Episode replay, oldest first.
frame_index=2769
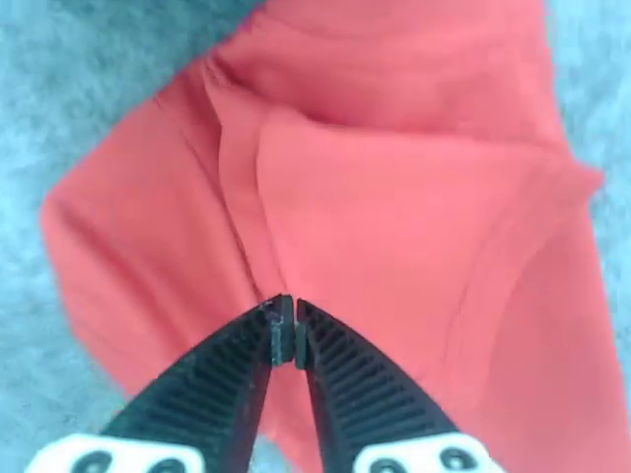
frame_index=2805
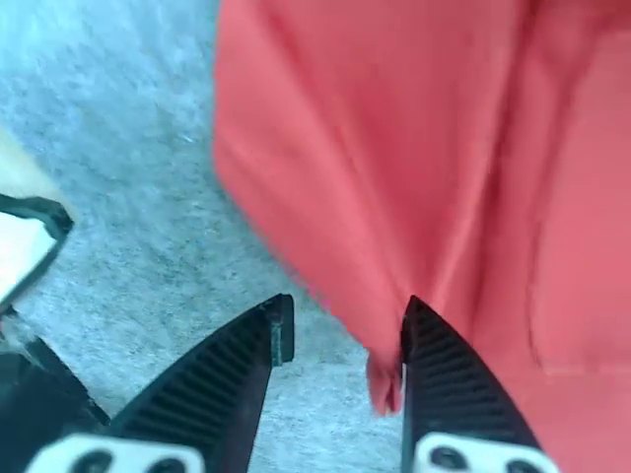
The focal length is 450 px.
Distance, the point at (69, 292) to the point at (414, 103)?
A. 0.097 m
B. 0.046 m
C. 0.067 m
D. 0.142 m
D.
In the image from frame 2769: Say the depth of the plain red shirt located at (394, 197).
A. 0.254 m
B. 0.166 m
B.
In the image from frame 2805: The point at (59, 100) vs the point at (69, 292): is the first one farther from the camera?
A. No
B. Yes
A.
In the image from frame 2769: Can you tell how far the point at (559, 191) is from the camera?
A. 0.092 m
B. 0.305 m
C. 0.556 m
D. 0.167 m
D.
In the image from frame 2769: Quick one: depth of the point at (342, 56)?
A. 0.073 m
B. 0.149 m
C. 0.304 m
B.
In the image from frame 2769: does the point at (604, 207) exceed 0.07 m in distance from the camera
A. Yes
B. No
A.
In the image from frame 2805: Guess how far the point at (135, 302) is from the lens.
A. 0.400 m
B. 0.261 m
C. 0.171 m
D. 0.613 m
C.
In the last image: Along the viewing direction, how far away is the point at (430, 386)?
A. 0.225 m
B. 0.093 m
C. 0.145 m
B.
